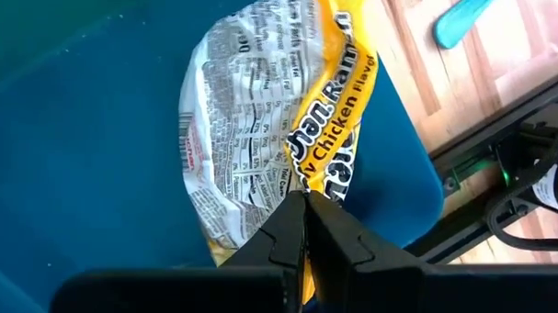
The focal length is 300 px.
Input: camera to the surface at (170, 195) distance pls
(A) 19.7 centimeters
(B) 97.7 centimeters
(C) 33.6 centimeters
(D) 57.3 centimeters
Output: A
Input: the depth at the surface at (447, 258)?
(A) 22.3 centimeters
(B) 12.9 centimeters
Output: A
Input: So how far away from us is the blue bin at (90, 130) in this picture?
(A) 12.3 centimeters
(B) 39.0 centimeters
(C) 18.1 centimeters
(D) 26.5 centimeters
Output: C
